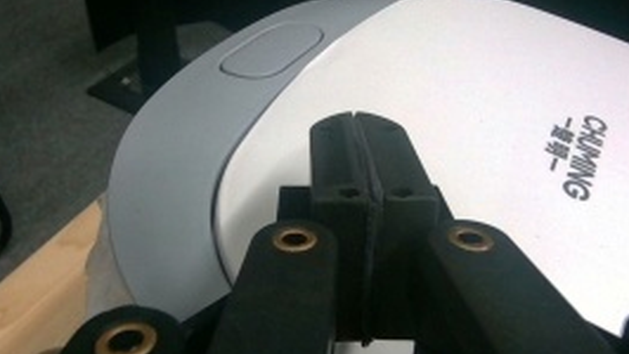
Distance (the spot at x=247, y=296, the grey oval button at x=273, y=48):
0.115 m
the grey oval button at x=273, y=48 distance to camera:
0.163 m
the spot at x=83, y=140 distance from viewpoint:
1.340 m
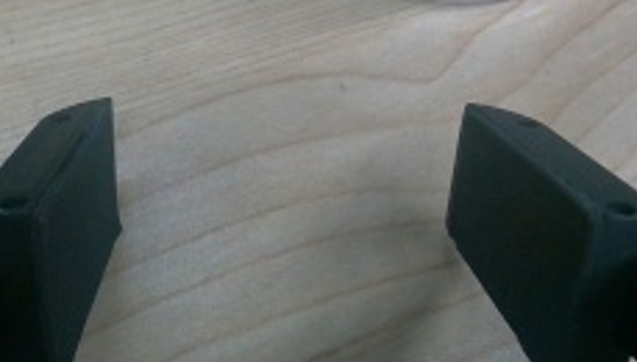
Distance (the spot at x=607, y=346, the spot at x=365, y=296):
0.041 m
the spot at x=607, y=346 distance to camera:
0.079 m
the spot at x=515, y=265 distance from viewpoint:
0.086 m
